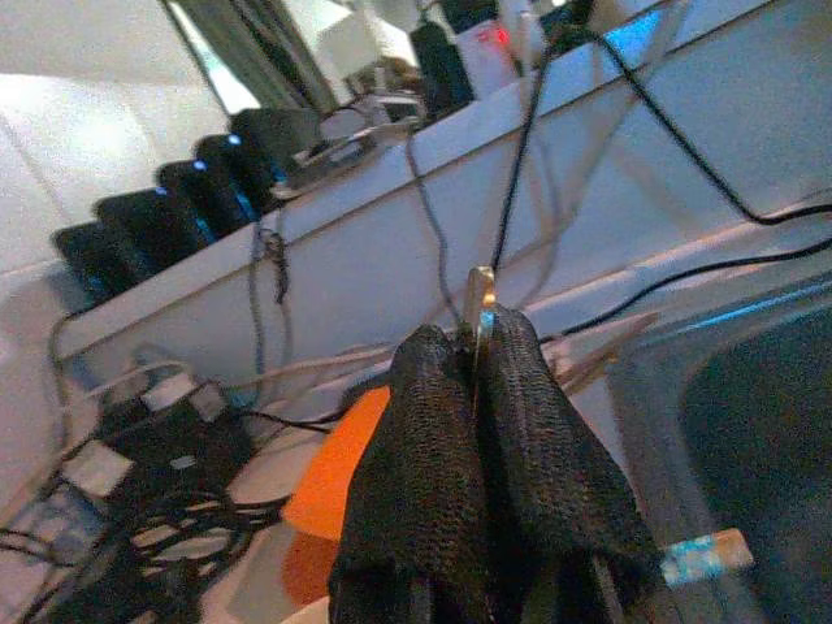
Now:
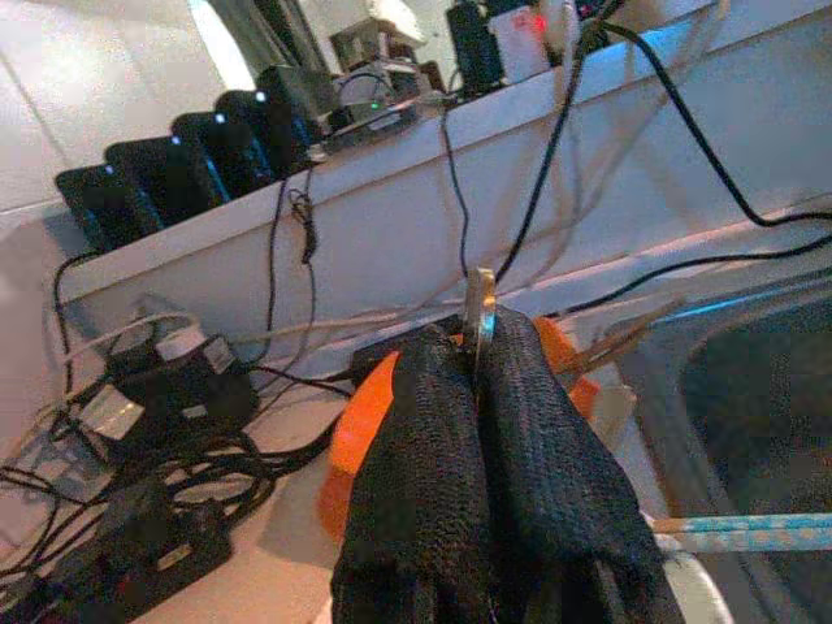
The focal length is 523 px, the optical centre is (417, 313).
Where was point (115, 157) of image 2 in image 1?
[105, 212]
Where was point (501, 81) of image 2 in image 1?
[467, 99]
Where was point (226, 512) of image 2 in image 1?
[200, 572]
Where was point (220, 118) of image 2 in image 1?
[199, 165]
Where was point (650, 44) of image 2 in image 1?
[614, 44]
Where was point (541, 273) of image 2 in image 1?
[527, 296]
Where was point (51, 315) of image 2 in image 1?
[49, 372]
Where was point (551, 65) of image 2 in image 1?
[517, 77]
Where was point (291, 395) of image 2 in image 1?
[284, 440]
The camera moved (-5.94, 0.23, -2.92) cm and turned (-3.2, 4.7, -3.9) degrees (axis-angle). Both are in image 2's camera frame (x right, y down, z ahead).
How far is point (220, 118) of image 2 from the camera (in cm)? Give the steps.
In image 1: (199, 165)
Lens distortion: small
Corrected for the turn = (199, 165) rotated by (3.2, -4.7, 3.9) degrees = (154, 110)
Parallax in x = 154 - 220 = -66 px
Pixels from centre = 154 - 417 = -263 px
Depth = (focal length · move right - pixels from centre · move ahead) / parallax = (523 · (-5.94) - (-263) · (-2.92)) / (-66) = (-3106.62 - 767.96) / (-66) = -3874.58 / (-66) = 58.7 cm
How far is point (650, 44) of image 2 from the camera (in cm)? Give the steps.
In image 1: (614, 44)
Lens distortion: small
Corrected for the turn = (614, 44) rotated by (3.2, -4.7, 3.9) degrees = (590, 27)
Parallax in x = 590 - 650 = -60 px
Pixels from centre = 590 - 417 = 173 px
Depth = (focal length · move right - pixels from centre · move ahead) / parallax = (523 · (-5.94) - 173 · (-2.92)) / (-60) = (-3106.62 - (-505.16)) / (-60) = -2601.46 / (-60) = 43.4 cm
